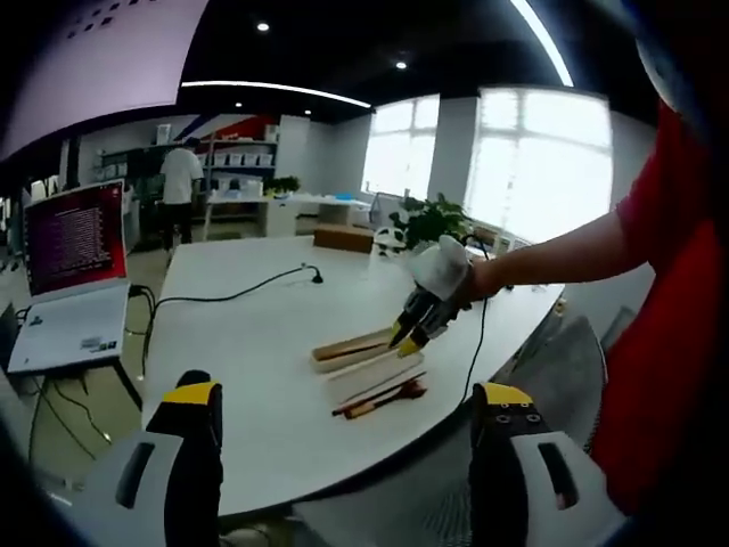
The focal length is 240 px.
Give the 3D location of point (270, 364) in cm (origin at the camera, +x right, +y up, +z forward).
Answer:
(-17.1, -17.4, 43.7)

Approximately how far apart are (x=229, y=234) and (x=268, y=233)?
3.418ft

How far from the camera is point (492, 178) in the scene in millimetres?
2402

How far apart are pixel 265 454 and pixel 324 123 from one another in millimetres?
6609

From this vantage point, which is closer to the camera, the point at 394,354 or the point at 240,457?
the point at 240,457

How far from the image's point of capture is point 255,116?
15.027ft

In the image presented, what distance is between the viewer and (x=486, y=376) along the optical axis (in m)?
0.47

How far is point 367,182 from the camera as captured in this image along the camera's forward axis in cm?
467.4

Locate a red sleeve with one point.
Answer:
[672,251]

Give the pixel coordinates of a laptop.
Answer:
(74, 274)

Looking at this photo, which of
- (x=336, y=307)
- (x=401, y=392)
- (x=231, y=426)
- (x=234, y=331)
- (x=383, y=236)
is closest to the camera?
(x=231, y=426)

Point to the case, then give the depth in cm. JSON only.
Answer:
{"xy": [353, 348], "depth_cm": 51.1}

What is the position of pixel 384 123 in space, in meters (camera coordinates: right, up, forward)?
(0.551, 3.009, 4.052)

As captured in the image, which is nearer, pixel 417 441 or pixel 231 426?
pixel 231 426

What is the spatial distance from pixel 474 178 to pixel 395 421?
306.7cm

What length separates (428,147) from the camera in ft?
10.71

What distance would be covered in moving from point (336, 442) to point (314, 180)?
6188 millimetres

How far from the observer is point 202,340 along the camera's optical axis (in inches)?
17.68

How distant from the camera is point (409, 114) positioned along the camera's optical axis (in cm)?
346.2

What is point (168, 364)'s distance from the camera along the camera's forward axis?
35.4 cm
